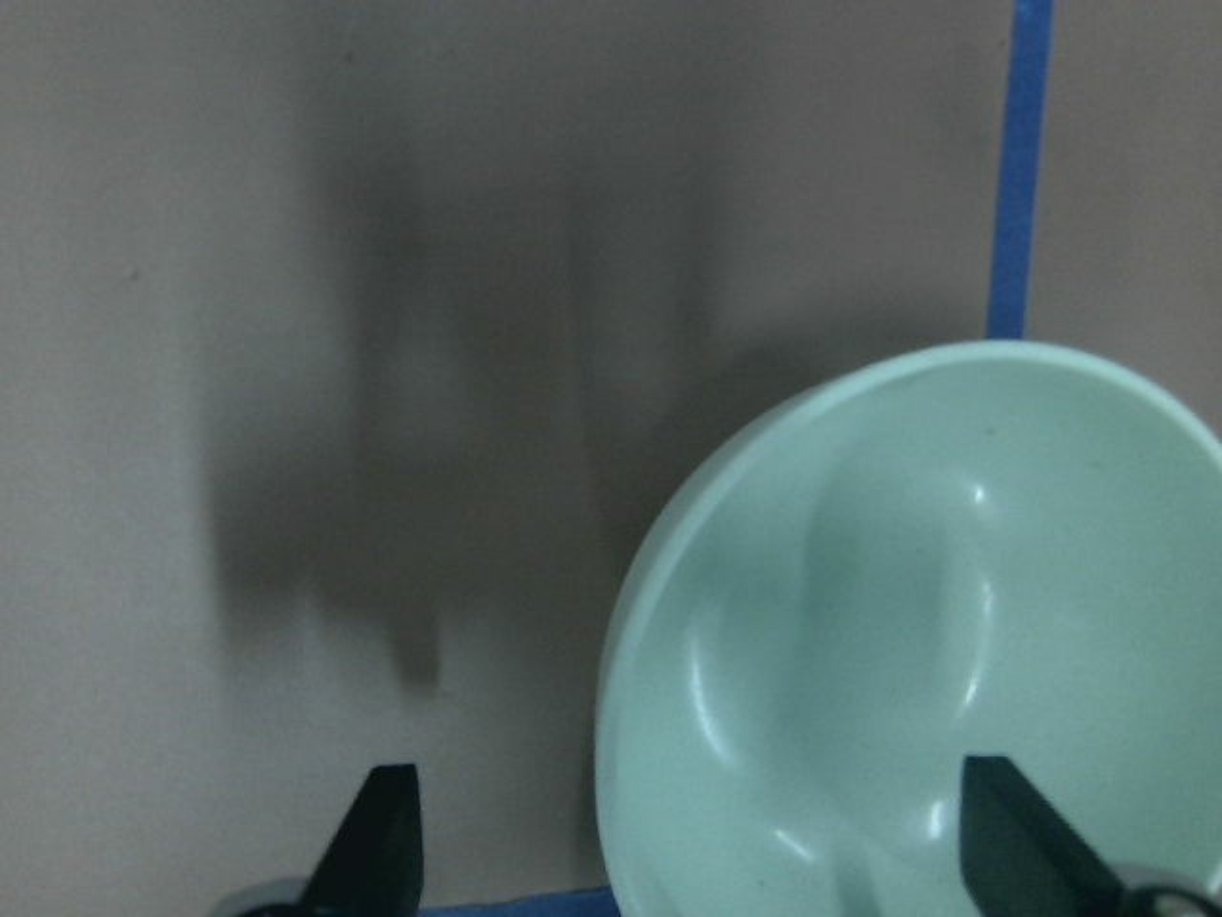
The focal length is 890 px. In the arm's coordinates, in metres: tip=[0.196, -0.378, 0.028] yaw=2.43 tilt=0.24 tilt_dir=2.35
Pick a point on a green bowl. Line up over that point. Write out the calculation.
Green bowl: at (951, 554)
Where the gripper would land: (661, 744)
Offset right in the picture ≈ 0.073 m
Offset up in the picture ≈ 0.030 m
Picture right, in the arm's axes = (cos(yaw), sin(yaw)) = (cos(2.43), sin(2.43)) = (-0.757, 0.653)
Picture up, in the arm's axes = (-sin(yaw), cos(yaw)) = (-0.653, -0.757)
Move = offset right × picture right + offset up × picture up = 0.073 × (-0.757, 0.653) + 0.030 × (-0.653, -0.757) = (-0.075, 0.025) m
New position = tip + move = (0.196, -0.378) + (-0.075, 0.025) = (0.121, -0.353) m
Length of the move = √((-0.075)² + 0.025²) = 0.079 m
Lined up already (within 0.02 m)? 0.079 ≥ 0.02, so no
